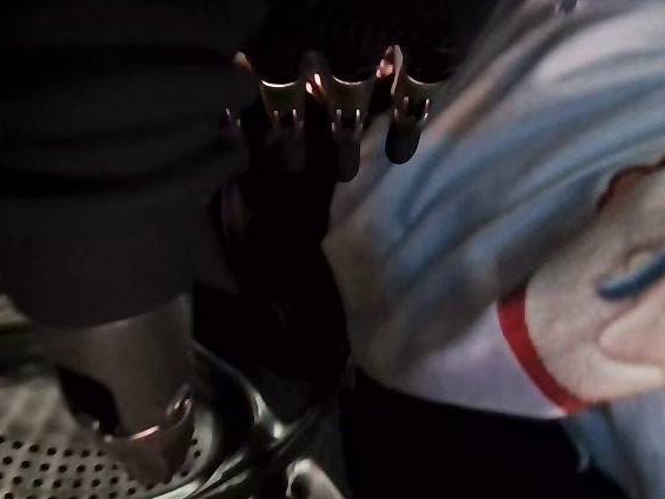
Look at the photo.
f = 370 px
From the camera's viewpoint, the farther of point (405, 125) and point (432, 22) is point (405, 125).
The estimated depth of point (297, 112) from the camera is 129 millimeters.
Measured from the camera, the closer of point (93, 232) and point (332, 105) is point (93, 232).
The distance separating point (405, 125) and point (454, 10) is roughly 69 millimeters.
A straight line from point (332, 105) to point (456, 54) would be 46 millimeters long.
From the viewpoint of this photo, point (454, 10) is 75 millimeters away.
